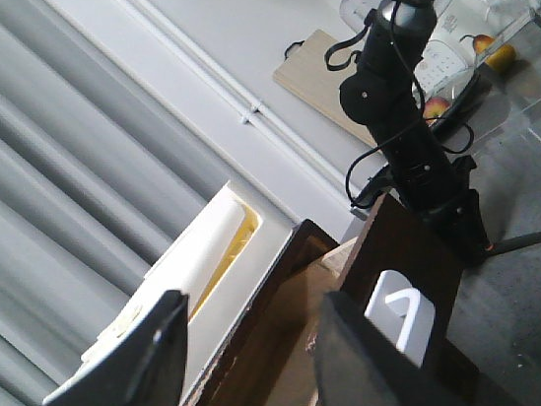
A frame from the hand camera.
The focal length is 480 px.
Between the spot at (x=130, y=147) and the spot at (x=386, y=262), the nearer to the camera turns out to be the spot at (x=386, y=262).
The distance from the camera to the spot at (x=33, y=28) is 1.04 meters.
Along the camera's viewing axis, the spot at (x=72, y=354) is 0.78 meters out.
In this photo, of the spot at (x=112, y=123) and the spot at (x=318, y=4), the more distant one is the spot at (x=318, y=4).
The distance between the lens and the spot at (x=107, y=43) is 1.11 meters.
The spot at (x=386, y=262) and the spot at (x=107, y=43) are 1.00 meters apart.
